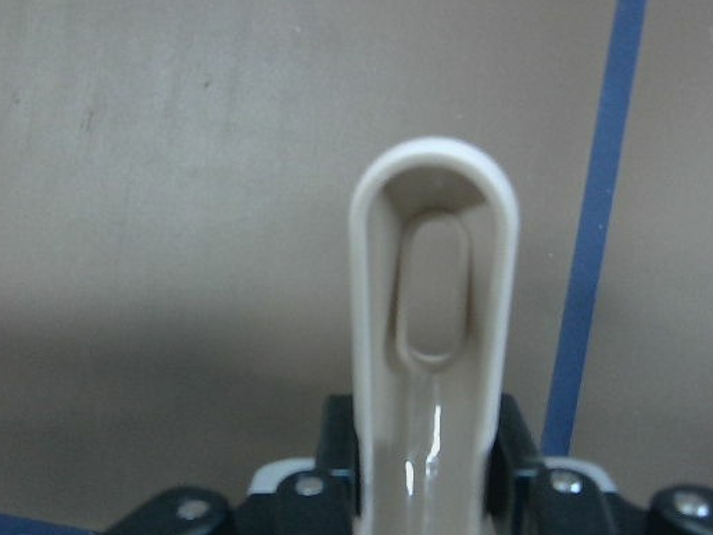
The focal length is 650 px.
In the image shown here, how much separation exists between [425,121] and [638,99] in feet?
0.23

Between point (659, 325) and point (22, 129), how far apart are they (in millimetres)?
230

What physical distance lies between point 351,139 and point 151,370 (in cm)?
10.7

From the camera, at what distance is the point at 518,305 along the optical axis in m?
0.22

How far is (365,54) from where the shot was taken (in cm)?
22.1

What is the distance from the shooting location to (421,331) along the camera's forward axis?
218 millimetres

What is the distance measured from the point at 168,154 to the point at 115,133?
20mm

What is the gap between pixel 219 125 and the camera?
0.23 meters

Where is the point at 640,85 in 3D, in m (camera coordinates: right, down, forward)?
(0.094, -0.061, 0.214)

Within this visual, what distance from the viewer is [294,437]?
0.740 feet

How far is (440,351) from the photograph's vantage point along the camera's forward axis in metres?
0.22

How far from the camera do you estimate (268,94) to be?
22.4 centimetres

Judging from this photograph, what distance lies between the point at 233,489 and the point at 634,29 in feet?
0.68

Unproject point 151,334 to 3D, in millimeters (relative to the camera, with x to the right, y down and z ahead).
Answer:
(-72, 24, 230)

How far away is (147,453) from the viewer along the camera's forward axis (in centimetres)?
23.0

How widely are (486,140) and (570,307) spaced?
0.207 feet

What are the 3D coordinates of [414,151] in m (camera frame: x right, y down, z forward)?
(0.012, -0.024, 0.136)

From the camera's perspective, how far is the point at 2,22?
0.23m
